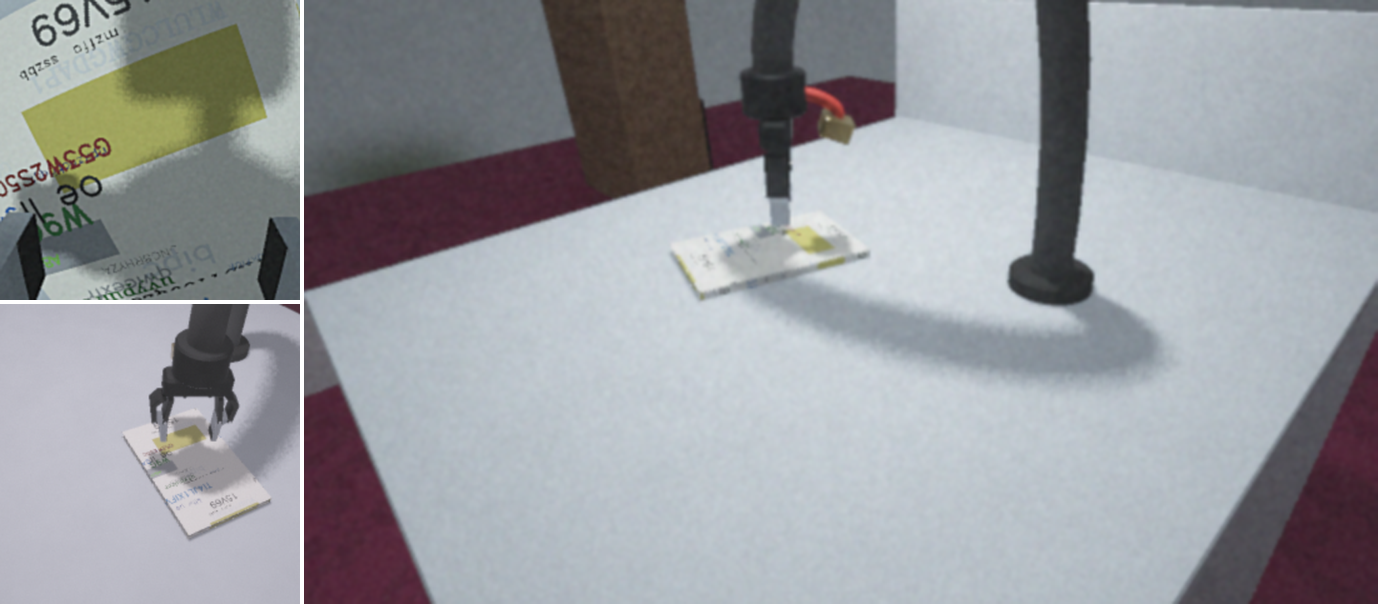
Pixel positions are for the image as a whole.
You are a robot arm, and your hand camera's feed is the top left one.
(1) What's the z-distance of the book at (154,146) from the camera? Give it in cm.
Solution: 13.5 cm
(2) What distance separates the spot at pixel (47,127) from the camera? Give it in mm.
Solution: 133 mm
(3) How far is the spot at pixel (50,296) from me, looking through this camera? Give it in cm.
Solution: 16.4 cm
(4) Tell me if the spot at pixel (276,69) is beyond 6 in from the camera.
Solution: nope
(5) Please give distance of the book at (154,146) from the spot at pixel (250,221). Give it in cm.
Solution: 5.2 cm
